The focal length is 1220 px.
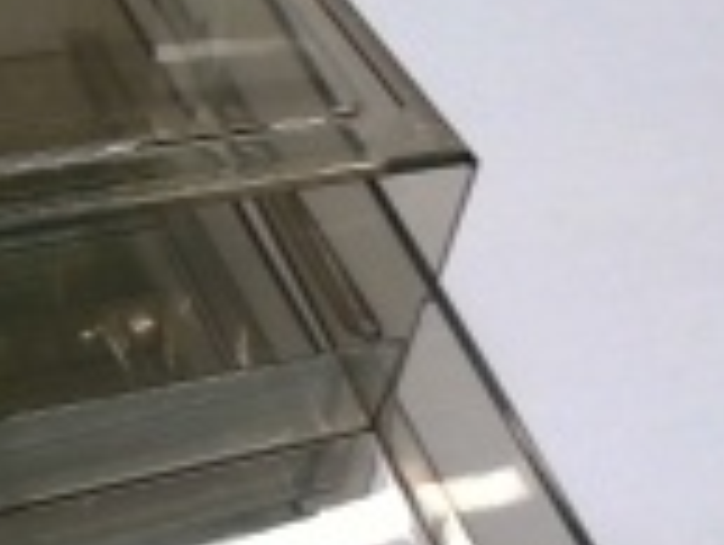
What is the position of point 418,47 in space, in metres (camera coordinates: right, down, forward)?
(0.015, -0.062, 0.357)

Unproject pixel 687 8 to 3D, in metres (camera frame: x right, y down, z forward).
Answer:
(0.101, -0.081, 0.402)

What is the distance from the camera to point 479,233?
30.1 centimetres

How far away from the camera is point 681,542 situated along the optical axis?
24.3 centimetres

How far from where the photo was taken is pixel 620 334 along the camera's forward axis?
0.284 metres

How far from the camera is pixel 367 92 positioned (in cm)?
15.2

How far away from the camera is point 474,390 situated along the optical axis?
0.133 meters

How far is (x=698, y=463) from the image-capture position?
0.852 ft

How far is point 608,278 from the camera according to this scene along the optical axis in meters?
0.299

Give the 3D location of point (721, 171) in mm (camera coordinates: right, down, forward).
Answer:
(96, -26, 341)

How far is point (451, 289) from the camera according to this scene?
0.285 meters

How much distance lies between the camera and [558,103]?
1.142 feet
